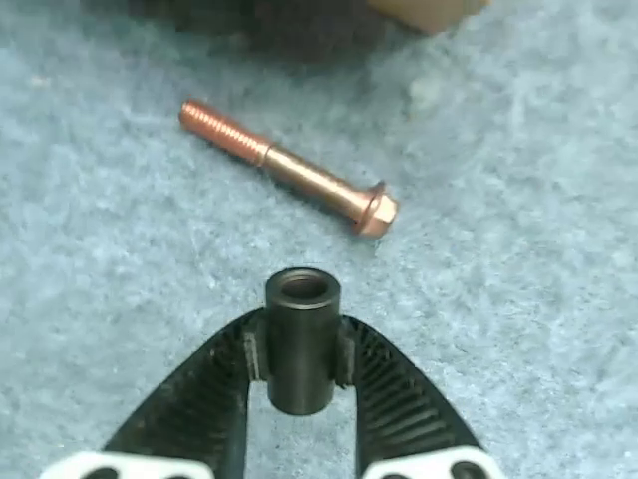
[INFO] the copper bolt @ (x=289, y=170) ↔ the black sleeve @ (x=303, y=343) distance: 5.9 cm
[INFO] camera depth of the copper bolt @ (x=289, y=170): 14.3 cm
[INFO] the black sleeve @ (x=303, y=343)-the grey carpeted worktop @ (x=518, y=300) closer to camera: The black sleeve
